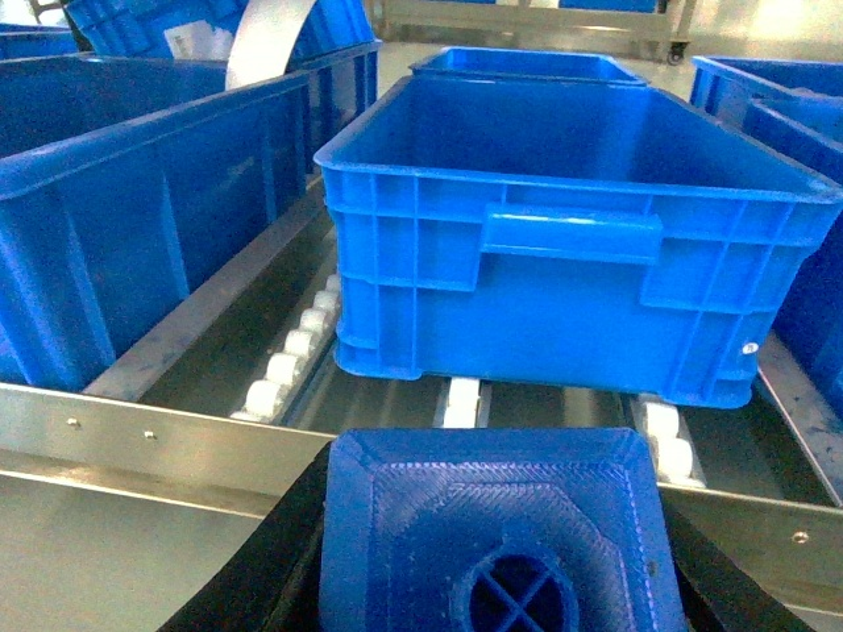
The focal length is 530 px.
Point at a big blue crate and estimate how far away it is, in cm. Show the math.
Pixel: (551, 233)
Edges: (332, 216), (804, 258)
Size in the image = √((804 - 332)² + (258 - 216)²) = 474 px
True size ≈ 29.5 cm
Distance from the camera = focal length · true size / size in the image = 530 · 29.5 / 474 = 33.0 cm
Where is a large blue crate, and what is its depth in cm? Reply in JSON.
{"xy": [727, 82], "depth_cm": 83.1}
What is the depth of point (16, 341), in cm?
33.3
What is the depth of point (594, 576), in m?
0.06
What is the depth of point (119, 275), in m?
0.39
